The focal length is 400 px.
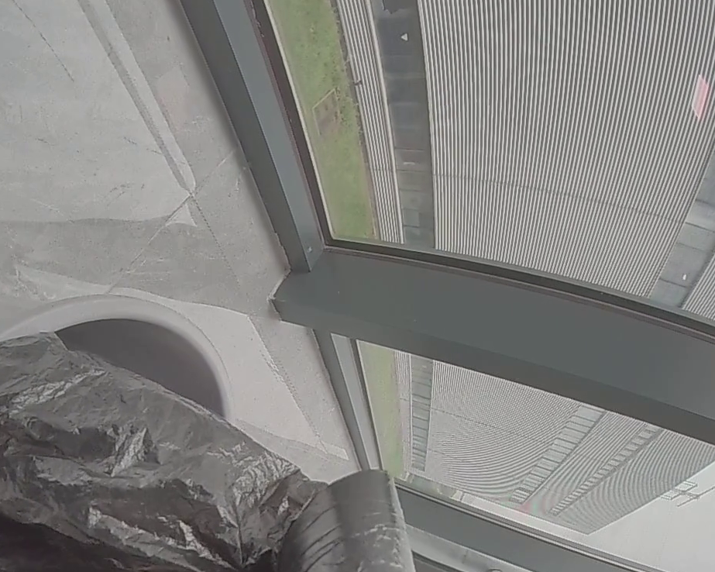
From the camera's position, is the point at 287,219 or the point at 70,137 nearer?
the point at 70,137

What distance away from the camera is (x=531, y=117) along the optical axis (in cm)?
50.1

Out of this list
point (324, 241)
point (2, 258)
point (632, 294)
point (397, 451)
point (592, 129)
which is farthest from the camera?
point (397, 451)

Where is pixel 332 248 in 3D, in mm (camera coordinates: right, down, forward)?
(-46, -72, 785)

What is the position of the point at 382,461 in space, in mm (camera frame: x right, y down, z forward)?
(126, 752, 1647)

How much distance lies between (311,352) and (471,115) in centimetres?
60.2

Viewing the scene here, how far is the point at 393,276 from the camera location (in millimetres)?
715

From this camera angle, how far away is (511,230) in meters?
0.64

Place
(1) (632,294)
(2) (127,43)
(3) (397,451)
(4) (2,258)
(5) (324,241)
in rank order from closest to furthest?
(4) (2,258), (2) (127,43), (1) (632,294), (5) (324,241), (3) (397,451)

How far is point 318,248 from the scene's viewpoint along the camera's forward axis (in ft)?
2.52

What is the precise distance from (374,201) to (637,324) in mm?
467

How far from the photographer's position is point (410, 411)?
126.7cm

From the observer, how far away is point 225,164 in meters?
0.56

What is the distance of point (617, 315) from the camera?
23.76 inches

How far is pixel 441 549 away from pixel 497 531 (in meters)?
0.34

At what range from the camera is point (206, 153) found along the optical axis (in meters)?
0.52

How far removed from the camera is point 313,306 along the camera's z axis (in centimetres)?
69.5

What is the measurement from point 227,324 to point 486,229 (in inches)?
17.33

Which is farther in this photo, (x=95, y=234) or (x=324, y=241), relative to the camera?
(x=324, y=241)

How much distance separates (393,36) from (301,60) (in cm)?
13.5

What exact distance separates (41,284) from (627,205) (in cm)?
71.2

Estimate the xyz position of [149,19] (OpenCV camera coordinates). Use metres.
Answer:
(-0.217, -0.319, 0.393)

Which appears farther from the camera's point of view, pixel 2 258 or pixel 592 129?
pixel 592 129
